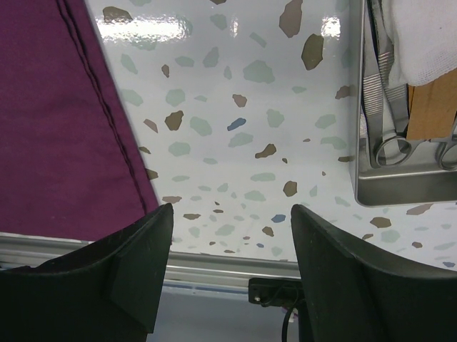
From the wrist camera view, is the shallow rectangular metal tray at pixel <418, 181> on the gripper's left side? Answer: No.
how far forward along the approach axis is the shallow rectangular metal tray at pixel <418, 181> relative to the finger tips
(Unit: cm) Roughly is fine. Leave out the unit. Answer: 5
